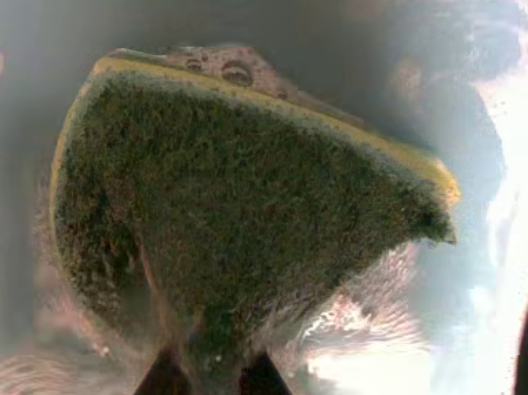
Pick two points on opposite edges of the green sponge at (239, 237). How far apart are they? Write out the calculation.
True size ≈ 5.4 cm
Endpoints: (197, 366), (285, 102)
Apparent size = √((285 − 197)² + (366 − 102)²) = 278 px
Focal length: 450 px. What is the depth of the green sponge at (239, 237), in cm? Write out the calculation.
Distance = focal length × true size / apparent size = 450 × 5.4 / 278 = 8.7 cm
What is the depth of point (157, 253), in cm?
8.9
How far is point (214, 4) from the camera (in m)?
0.089
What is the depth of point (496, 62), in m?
0.099
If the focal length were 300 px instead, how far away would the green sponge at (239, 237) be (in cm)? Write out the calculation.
Distance = focal length × true size / apparent size = 300 × 5.4 / 278 = 5.8 cm
